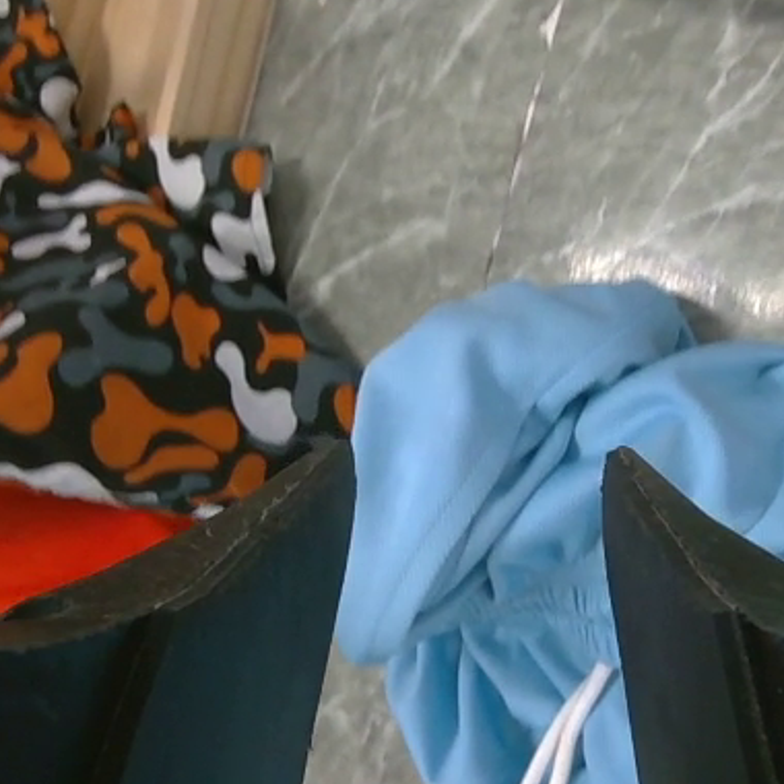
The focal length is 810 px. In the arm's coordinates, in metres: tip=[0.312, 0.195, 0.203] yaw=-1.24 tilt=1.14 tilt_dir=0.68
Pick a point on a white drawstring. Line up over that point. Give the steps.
White drawstring: at (558, 745)
Where the gripper would land: (754, 473)
Error right in the picture ≈ -0.093 m
Error up in the picture ≈ -0.107 m
Picture right, in the arm's axes = (cos(yaw), sin(yaw)) = (cos(-1.24), sin(-1.24)) = (0.325, -0.946)
Picture up, in the arm's axes = (-sin(yaw), cos(yaw)) = (0.946, 0.325)
Move = error right × picture right + error up × picture up = -0.093 × (0.325, -0.946) + (-0.107) × (0.946, 0.325) = (-0.131, 0.053) m
Goal = tip + move = (0.312, 0.195) + (-0.131, 0.053) = (0.181, 0.248) m
Distance to move = √((-0.131)² + 0.053²) = 0.141 m
Lined up before the move (within 0.02 m)? 0.141 ≥ 0.02, so no
